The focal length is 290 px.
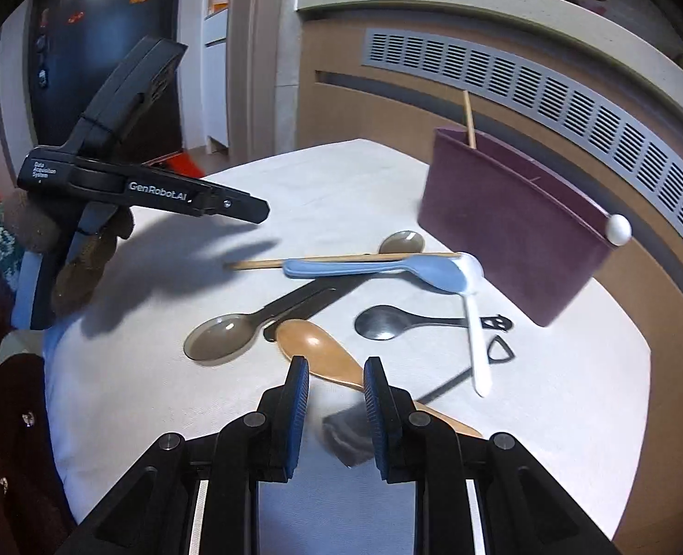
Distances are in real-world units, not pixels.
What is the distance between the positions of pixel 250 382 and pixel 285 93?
2.087 ft

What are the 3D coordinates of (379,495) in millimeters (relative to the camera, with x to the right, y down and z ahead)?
(21, 113, 115)

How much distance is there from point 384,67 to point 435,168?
29.6 cm

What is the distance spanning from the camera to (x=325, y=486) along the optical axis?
0.386 ft

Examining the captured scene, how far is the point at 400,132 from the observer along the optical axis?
434 mm

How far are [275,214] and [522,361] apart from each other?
0.861 feet

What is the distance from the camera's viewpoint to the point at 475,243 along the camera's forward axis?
239mm

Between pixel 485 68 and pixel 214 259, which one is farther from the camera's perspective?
pixel 485 68

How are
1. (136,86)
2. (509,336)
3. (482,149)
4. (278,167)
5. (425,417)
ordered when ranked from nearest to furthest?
1. (425,417)
2. (136,86)
3. (509,336)
4. (482,149)
5. (278,167)

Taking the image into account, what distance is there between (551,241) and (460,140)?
14.0 cm

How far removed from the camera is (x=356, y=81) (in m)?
0.457

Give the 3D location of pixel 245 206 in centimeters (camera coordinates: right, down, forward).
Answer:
(-6.8, -5.1, 19.0)

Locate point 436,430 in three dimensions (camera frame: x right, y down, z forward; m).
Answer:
(0.027, 0.043, 0.069)

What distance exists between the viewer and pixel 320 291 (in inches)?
8.35

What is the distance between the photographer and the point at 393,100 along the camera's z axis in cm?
41.4

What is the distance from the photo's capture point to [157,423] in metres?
0.125

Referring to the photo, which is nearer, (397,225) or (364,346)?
(364,346)

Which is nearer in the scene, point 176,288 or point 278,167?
point 176,288

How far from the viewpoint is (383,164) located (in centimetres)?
40.2

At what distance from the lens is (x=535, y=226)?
183 millimetres

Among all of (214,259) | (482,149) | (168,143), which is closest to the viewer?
(214,259)

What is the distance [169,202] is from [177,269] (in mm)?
106

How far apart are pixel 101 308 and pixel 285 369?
0.551ft
